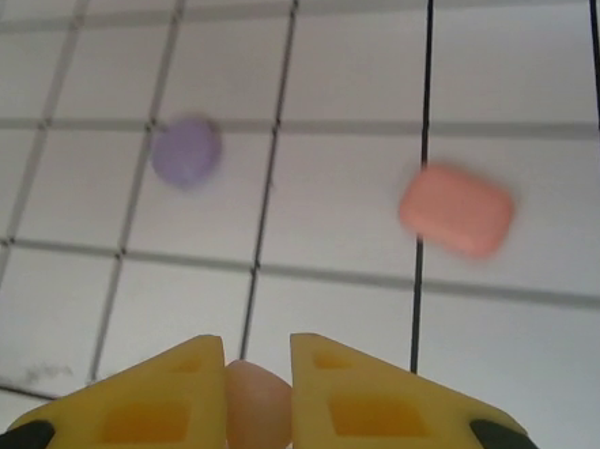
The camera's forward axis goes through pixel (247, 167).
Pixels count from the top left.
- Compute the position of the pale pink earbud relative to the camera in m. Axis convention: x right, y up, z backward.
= (0.001, -0.041, -0.093)
